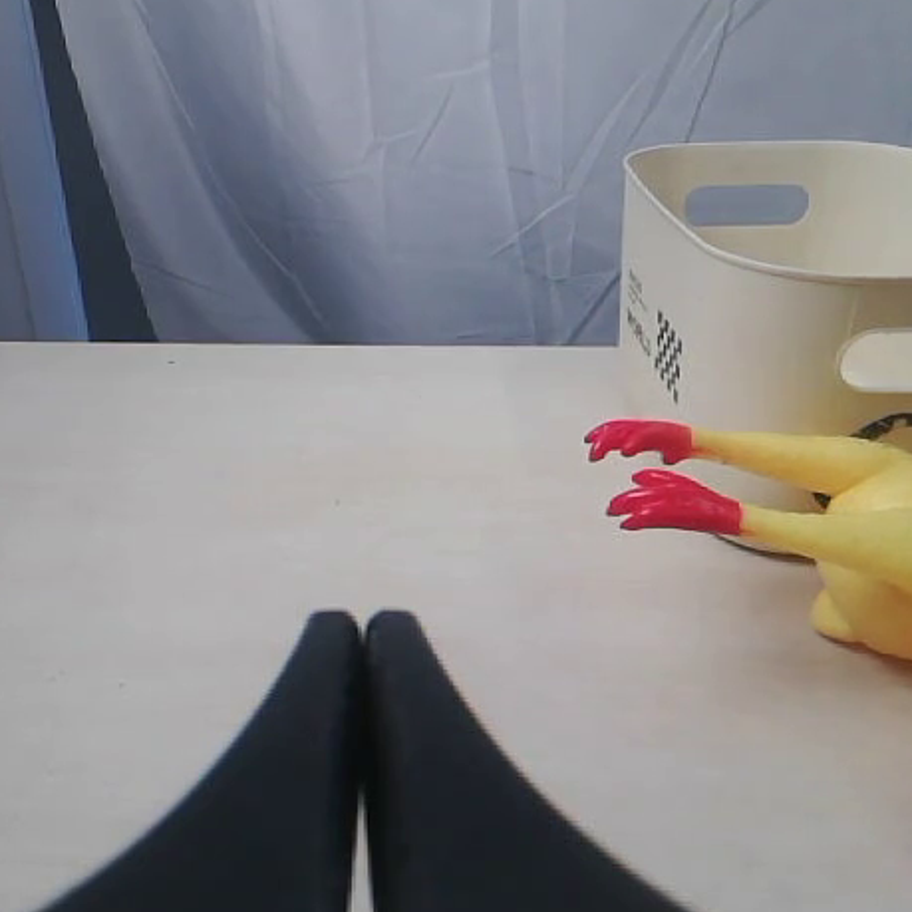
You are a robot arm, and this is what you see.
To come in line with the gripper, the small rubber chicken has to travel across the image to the left.
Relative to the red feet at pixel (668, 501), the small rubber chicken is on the right in the image.
